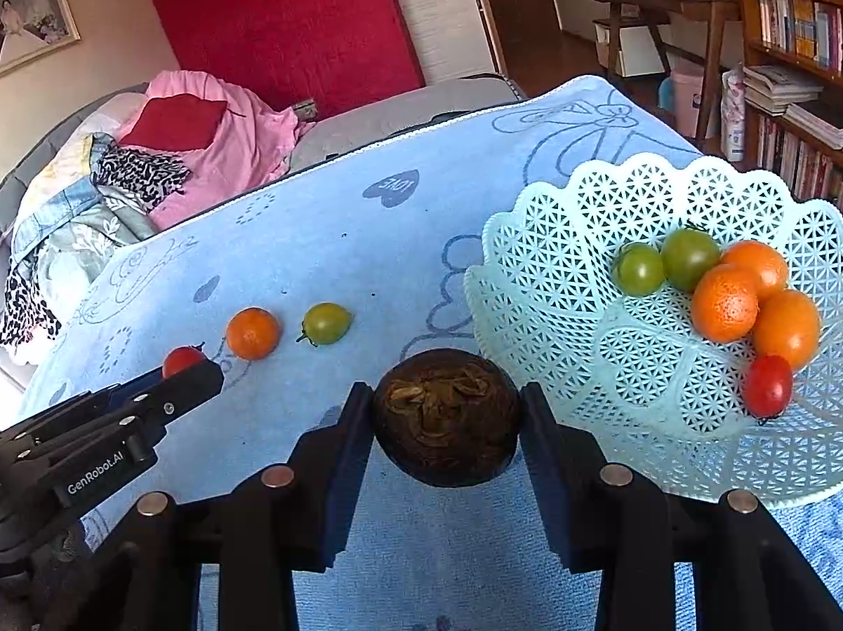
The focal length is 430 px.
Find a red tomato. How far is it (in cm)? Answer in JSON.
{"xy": [765, 389], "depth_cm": 14.1}
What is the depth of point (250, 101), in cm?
191.3
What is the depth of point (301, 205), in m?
0.471
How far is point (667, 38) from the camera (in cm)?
212.2
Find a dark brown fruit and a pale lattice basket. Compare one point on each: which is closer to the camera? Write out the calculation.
Dark brown fruit: pixel (446, 408), depth ≈ 10.4 cm
Pale lattice basket: pixel (621, 367), depth ≈ 19.5 cm
Compare the depths: 10.4 < 19.5
Closer: dark brown fruit
